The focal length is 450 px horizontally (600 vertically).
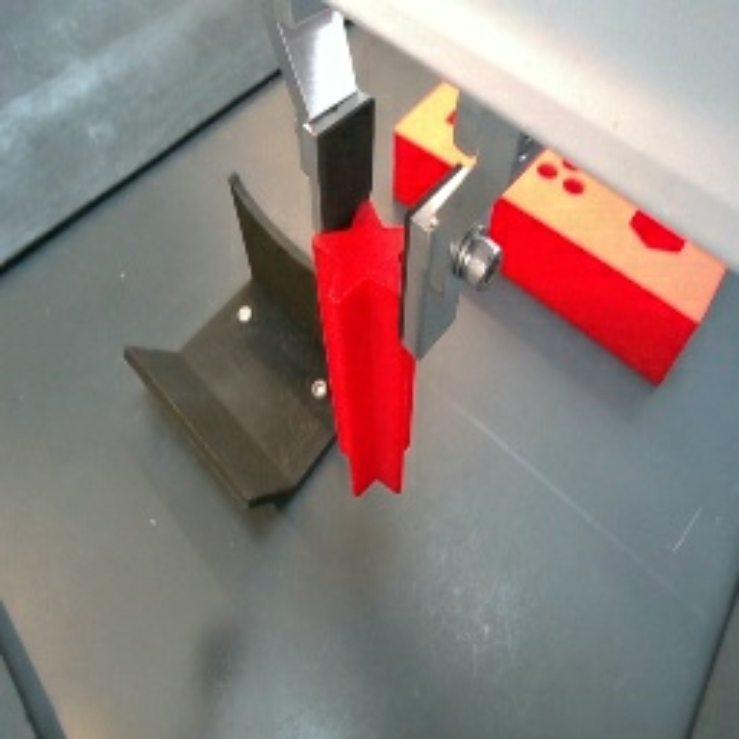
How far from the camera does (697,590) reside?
0.777 feet

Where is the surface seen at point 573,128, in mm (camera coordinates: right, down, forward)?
(31, -27, 66)

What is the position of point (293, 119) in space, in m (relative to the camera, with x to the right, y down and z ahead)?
(-0.068, -0.187, 0.448)

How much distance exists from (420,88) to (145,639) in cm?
43.5

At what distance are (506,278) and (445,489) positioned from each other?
0.142m

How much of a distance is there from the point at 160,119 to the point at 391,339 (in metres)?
0.381

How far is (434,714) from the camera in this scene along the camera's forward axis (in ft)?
0.714

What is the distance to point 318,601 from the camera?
24.3cm

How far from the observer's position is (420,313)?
4.94 inches

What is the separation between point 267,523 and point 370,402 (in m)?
0.121

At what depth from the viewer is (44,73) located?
0.384m

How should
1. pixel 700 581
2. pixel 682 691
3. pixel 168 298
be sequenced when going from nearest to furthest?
pixel 682 691
pixel 700 581
pixel 168 298

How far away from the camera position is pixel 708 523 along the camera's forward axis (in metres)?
0.252

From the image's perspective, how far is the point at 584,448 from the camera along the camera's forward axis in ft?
0.906

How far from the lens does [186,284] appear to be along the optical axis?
0.353 metres

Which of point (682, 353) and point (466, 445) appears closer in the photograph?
point (466, 445)

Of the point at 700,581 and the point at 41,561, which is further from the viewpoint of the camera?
the point at 41,561

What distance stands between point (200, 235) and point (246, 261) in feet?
0.165

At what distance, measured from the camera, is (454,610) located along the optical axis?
0.781 feet

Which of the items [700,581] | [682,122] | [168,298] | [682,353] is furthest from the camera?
[168,298]

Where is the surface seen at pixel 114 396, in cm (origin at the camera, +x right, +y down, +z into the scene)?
(-17.0, 1.4, 30.8)

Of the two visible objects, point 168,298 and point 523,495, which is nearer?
point 523,495

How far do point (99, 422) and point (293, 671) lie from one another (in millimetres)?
181
